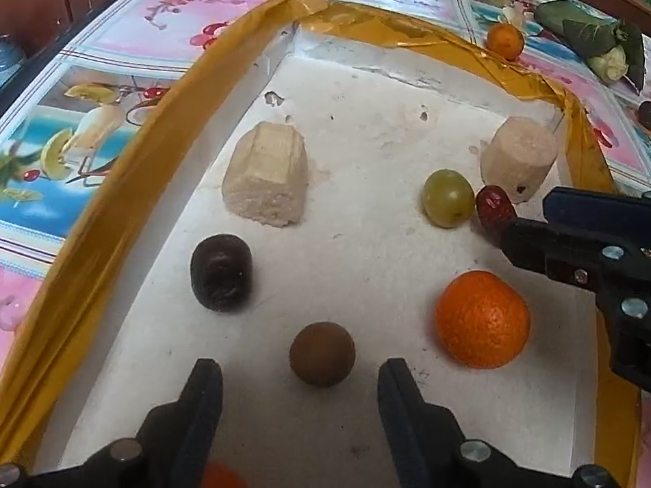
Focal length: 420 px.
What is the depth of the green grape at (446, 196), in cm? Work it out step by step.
Physical size ~ 2.5 cm
Edges: (432, 173), (462, 223)
Size in the image = sqrt((462 - 432)**2 + (223 - 173)**2) = 58 px
Distance from the camera = focal length * physical size / size in the image = 420 * 2.5 / 58 = 18.1 cm
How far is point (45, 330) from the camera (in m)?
0.102
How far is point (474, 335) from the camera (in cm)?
12.7
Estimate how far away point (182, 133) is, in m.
0.156
